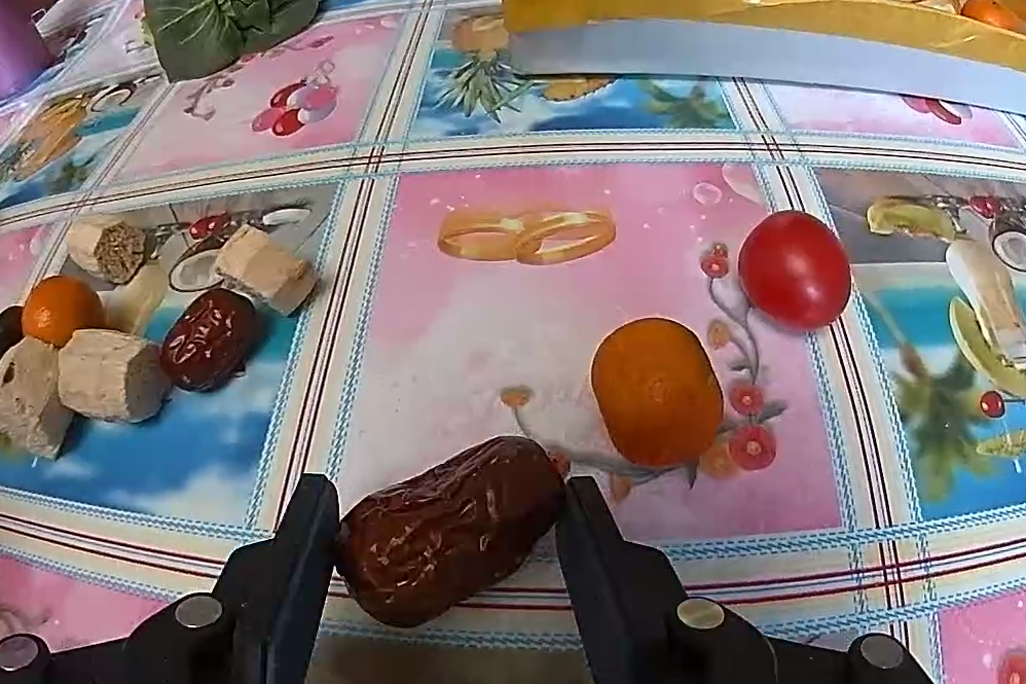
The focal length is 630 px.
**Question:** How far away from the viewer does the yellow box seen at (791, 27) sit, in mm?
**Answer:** 197 mm

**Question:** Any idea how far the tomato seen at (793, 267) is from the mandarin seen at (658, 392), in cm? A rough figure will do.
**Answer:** 5 cm

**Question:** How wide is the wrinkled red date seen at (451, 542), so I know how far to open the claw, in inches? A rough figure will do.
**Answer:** 1 in

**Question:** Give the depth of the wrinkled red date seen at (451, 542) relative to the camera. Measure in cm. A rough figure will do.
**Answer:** 10 cm

